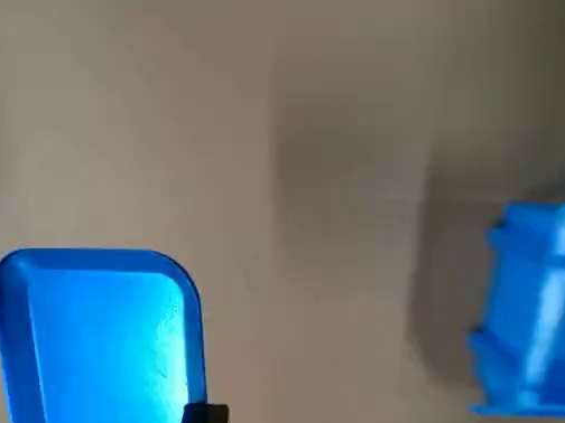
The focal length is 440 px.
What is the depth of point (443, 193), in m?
0.328
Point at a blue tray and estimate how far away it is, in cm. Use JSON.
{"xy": [99, 327], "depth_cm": 17.3}
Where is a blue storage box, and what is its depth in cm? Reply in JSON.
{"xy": [531, 344], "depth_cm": 28.2}
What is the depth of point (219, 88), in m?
0.316
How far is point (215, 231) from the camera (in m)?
0.349
